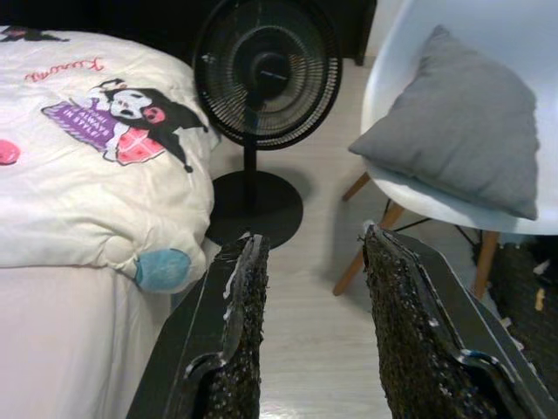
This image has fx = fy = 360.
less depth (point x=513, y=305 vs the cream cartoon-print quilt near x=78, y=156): The cream cartoon-print quilt near x=78, y=156
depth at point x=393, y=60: 0.78 metres
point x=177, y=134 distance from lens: 0.63 metres
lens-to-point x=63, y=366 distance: 0.38 metres
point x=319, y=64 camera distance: 0.80 metres
